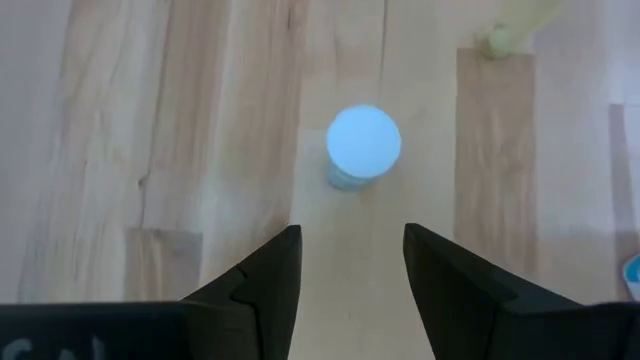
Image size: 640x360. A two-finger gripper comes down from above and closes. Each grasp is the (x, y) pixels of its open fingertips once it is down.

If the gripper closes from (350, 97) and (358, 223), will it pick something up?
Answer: Yes

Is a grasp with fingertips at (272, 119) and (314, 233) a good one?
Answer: No

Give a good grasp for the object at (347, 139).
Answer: [[307, 128], [399, 189]]

